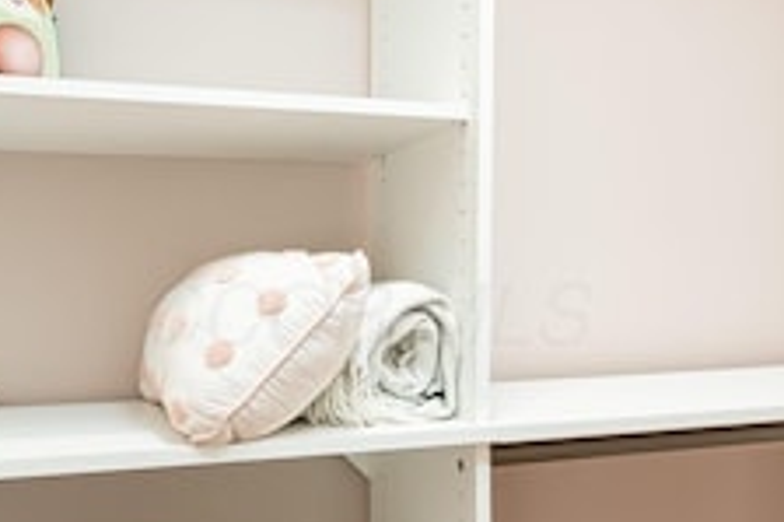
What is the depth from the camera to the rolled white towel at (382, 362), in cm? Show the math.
Opposite edges: (307, 411), (456, 410)
Actual size across the line of sight ≈ 16.4 cm
Apparent size = sqrt((456 - 307)^2 + (411 - 410)^2) = 149 px
Focal length ≈ 850 px
Distance from the camera = focal length * actual size / apparent size = 850 * 16.4 / 149 = 93.6 cm
